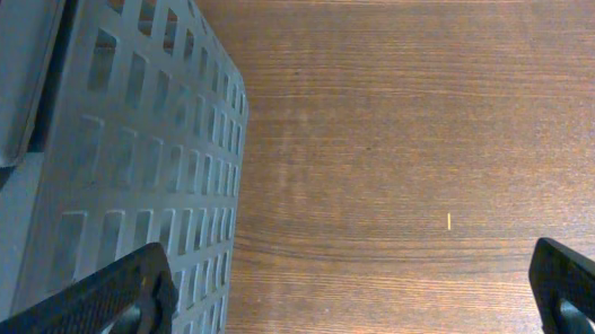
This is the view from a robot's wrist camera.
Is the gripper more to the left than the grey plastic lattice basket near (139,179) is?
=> no
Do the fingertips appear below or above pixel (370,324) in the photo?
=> above
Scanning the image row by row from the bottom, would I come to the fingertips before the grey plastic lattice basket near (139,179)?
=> yes
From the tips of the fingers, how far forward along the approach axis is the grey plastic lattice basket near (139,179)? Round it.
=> around 7cm
